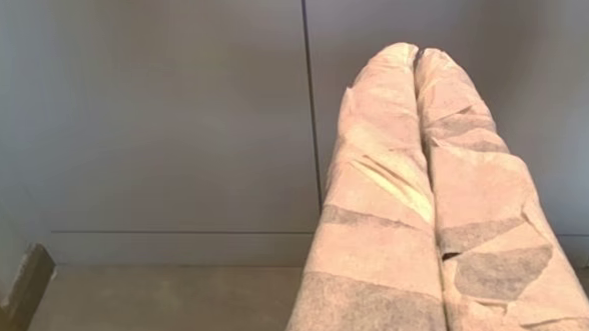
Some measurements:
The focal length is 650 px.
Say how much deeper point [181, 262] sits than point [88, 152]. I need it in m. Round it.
0.22

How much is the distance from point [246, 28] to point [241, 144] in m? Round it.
0.21

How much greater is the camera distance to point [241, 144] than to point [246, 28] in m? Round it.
0.16

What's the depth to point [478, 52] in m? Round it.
0.79

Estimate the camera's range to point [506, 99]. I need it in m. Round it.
0.85

